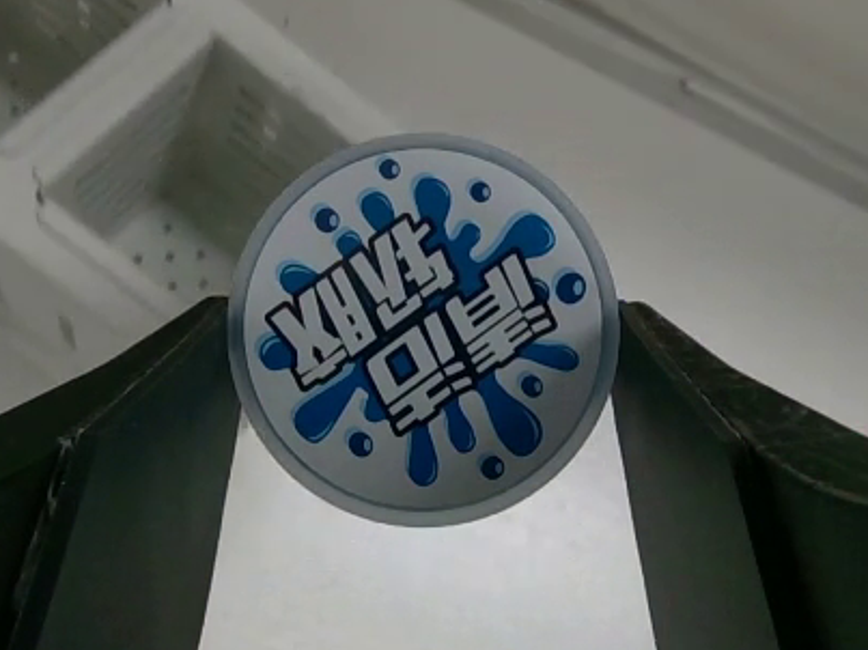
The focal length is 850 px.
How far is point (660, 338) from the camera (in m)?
0.120
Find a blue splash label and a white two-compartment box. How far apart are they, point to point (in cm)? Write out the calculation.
Blue splash label: at (423, 308), depth ~ 13.6 cm
White two-compartment box: at (3, 67), depth ~ 34.5 cm
Offset across the image ~ 19.9 cm
Depth offset = 34.5 - 13.6 = 20.9 cm
Total distance = sqrt(offset across the image**2 + depth offset**2) = sqrt(19.9**2 + 20.9**2) = 28.9 cm
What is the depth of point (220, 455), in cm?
13.1
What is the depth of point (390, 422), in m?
0.135
